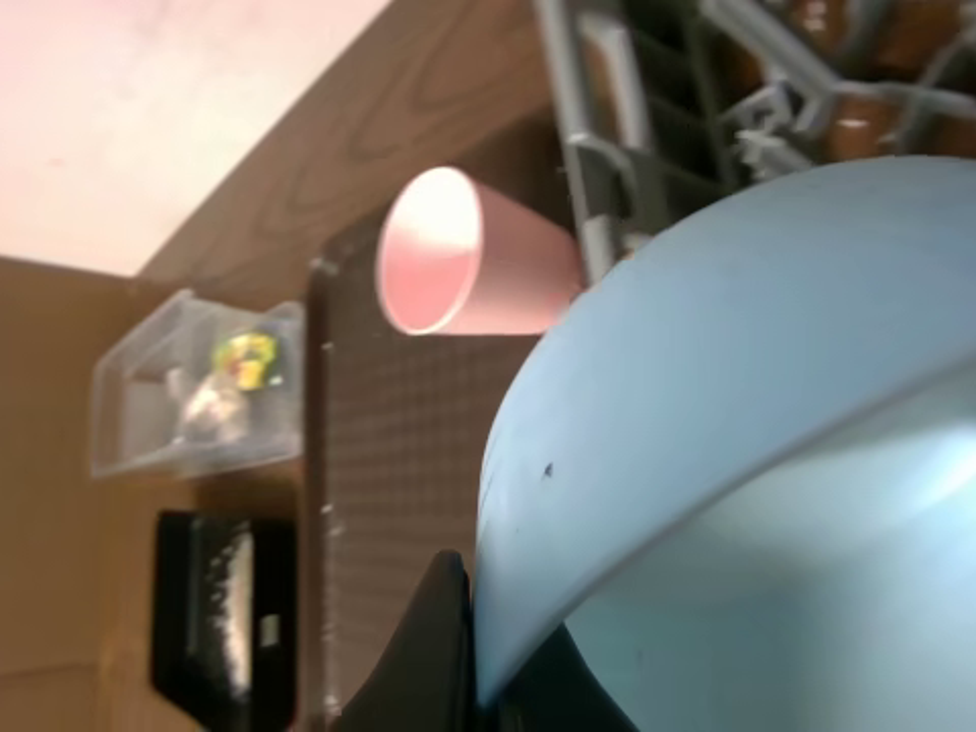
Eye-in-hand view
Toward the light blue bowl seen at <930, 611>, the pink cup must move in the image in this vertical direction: down.
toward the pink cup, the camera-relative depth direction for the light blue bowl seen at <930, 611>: farther
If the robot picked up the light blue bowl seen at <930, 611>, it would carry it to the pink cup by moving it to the left in the frame.
